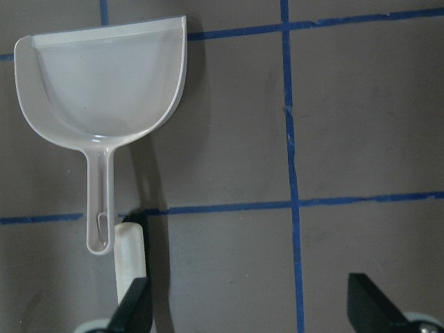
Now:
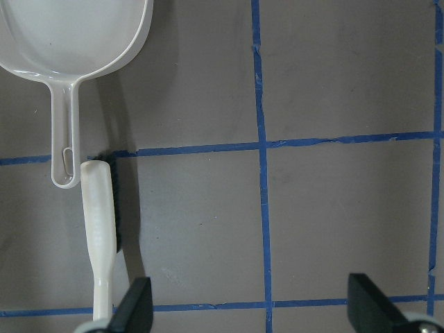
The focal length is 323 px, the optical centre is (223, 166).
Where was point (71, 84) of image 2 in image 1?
[107, 149]
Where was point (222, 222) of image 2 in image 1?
[253, 281]
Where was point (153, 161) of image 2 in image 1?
[184, 219]
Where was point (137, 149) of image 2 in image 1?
[167, 207]
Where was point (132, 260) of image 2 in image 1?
[162, 319]
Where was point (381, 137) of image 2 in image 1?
[418, 196]
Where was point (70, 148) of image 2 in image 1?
[105, 213]
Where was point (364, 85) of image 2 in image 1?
[399, 144]
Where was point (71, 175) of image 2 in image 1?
[105, 240]
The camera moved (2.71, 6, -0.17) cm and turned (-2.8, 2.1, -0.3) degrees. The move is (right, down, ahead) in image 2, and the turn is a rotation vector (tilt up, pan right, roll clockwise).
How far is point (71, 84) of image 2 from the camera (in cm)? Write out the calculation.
Same point in image 1: (107, 149)
Lens distortion: small
Corrected for the turn = (107, 149) rotated by (2.8, -2.1, 0.3) degrees = (93, 132)
Parallax in y = 132 - 84 = 48 px
Pixels from centre = 132 - 166 = -34 px
Depth = (focal length × move down - pixels from centre × move ahead) / parallax = (323 × 6 - (-34) × (-0.17)) / 48 = (1938 - 5.78) / 48 = 1932.22 / 48 = 40.3 cm
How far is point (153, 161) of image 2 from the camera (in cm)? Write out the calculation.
Same point in image 1: (184, 219)
Lens distortion: small
Corrected for the turn = (184, 219) rotated by (2.8, -2.1, 0.3) degrees = (172, 203)
Parallax in y = 203 - 161 = 42 px
Pixels from centre = 203 - 166 = 37 px
Depth = (focal length × move down - pixels from centre × move ahead) / parallax = (323 × 6 - 37 × (-0.17)) / 42 = (1938 - (-6.29)) / 42 = 1944.29 / 42 = 46.3 cm
